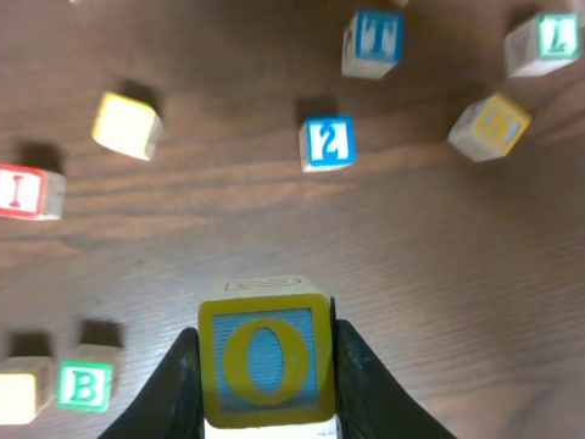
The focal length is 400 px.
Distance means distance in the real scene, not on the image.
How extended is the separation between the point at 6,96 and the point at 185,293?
17.9 cm

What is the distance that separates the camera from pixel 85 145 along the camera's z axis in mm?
256

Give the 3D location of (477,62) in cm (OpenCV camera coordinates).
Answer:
(13.4, -11.5, 30.0)

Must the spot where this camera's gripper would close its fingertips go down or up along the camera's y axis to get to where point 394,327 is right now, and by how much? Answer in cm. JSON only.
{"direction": "down", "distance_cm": 4.4}

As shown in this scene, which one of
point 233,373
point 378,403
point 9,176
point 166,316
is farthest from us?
point 166,316

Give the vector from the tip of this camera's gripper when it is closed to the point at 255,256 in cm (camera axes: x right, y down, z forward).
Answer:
(-1.8, -0.8, 18.1)

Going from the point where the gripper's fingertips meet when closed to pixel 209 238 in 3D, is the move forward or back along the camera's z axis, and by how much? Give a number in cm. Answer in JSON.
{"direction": "forward", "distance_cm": 17.6}

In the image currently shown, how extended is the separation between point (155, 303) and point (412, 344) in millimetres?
186

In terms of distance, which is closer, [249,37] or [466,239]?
[249,37]

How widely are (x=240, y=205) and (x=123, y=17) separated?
151mm

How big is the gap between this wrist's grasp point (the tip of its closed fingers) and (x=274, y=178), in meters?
0.19

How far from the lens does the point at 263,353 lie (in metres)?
0.09

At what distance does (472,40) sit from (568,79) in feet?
0.26

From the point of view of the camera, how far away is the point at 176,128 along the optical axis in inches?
10.47

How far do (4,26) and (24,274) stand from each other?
16.8 centimetres

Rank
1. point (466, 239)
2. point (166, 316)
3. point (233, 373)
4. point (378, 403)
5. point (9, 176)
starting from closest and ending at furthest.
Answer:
point (378, 403)
point (233, 373)
point (9, 176)
point (166, 316)
point (466, 239)

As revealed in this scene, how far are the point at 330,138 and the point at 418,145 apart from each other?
0.258 feet

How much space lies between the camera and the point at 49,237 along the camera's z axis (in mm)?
253

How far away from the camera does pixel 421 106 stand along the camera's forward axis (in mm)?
293

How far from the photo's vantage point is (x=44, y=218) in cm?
24.3

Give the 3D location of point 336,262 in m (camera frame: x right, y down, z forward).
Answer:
(0.031, 0.031, 0.285)

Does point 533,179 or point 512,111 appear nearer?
point 512,111

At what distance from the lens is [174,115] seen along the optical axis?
0.27 meters

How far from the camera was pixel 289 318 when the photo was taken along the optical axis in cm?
8.6

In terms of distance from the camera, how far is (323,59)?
28.2 cm

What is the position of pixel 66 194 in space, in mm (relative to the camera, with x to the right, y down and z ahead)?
(-153, -17, 255)

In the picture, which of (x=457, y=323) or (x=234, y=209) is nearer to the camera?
(x=234, y=209)
